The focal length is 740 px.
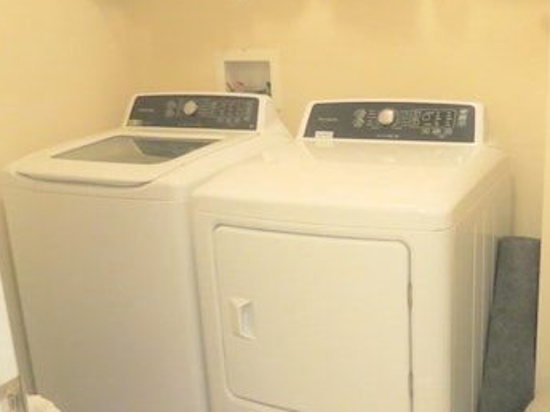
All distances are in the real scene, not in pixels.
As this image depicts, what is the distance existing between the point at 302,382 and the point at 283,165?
566 millimetres

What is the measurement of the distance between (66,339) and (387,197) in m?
1.15

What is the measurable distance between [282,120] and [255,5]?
388mm

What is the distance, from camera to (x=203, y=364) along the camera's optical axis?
79.5 inches

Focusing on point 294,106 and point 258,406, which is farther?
point 294,106

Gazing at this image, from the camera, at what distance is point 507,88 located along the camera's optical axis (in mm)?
2121

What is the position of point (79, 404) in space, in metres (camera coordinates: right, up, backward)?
(-0.60, -0.62, -2.29)

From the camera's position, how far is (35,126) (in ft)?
7.98

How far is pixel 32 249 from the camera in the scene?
220 cm

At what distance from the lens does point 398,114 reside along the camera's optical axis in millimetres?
2113

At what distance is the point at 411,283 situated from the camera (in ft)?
5.29

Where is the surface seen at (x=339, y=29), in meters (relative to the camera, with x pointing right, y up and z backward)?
(0.21, 0.56, -2.35)

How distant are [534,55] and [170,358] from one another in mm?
1327

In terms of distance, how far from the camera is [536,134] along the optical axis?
211 cm

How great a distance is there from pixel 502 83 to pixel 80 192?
123 centimetres

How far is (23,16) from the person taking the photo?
2.36 m

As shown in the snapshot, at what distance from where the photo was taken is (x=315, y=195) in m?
1.69

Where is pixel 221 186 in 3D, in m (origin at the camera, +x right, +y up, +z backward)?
(-0.13, 0.05, -1.85)

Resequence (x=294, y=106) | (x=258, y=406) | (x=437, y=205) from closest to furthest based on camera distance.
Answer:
(x=437, y=205)
(x=258, y=406)
(x=294, y=106)

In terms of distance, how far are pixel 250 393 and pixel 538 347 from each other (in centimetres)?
80

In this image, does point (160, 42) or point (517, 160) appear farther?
point (160, 42)

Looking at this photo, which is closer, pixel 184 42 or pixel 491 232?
pixel 491 232

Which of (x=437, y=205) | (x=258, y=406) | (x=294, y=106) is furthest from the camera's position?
(x=294, y=106)
